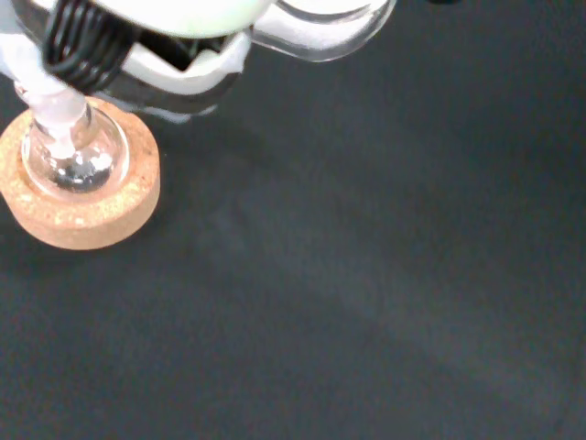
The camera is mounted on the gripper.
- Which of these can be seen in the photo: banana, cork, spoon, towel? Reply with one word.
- Cork
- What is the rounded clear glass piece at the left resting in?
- It is resting in a cork ring.
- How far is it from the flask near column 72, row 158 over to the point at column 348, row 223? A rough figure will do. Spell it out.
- Sixteen centimetres
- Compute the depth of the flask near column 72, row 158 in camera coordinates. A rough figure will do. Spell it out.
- Twenty-seven centimetres
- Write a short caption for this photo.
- A robot gripper hovers over a round-bottomed glass vessel on a dark surface.
